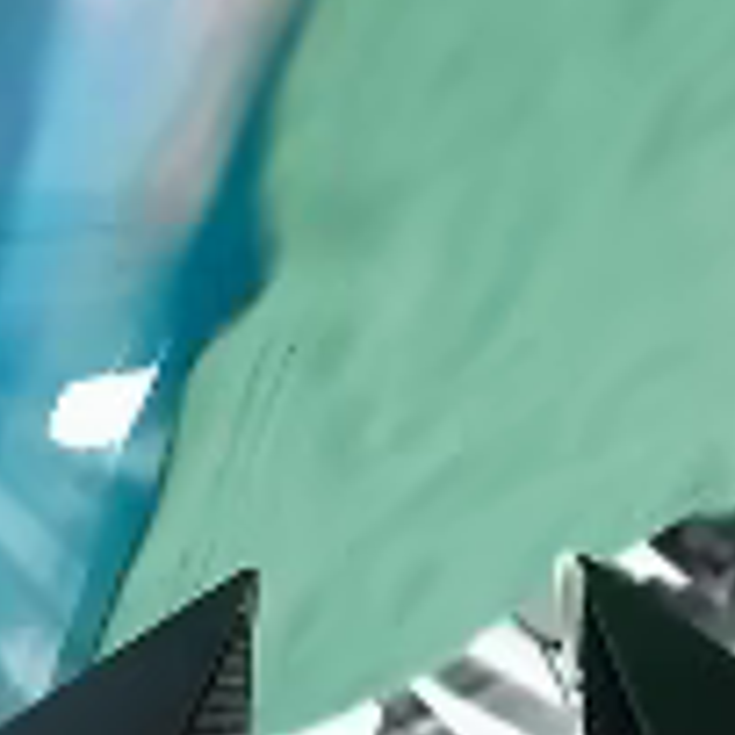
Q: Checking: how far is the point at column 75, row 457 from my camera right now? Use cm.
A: 30.3 centimeters
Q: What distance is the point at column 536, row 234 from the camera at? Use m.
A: 0.366 meters
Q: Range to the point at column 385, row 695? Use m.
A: 0.463 meters
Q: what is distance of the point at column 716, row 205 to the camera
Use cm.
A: 42.6 centimeters
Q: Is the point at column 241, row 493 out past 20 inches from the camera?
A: No
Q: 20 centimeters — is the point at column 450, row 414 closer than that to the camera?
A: No
